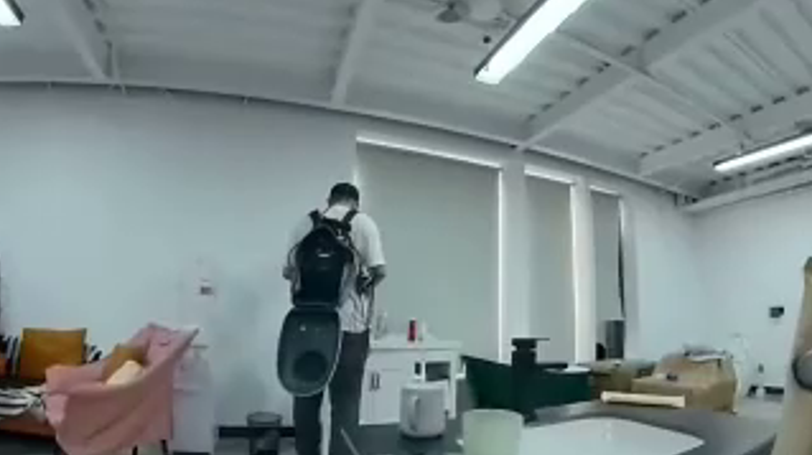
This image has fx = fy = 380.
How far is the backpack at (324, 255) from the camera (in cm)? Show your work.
Physical span ≈ 50.6 cm
Edges: (324, 214), (324, 306)
Span in the image = 306 − 214 = 92 px
Distance from the camera = focal length × physical span / span in the image = 380 × 50.6 / 92 = 209.0 cm
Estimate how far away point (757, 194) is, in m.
4.00
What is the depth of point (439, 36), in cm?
250.3
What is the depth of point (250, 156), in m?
2.97
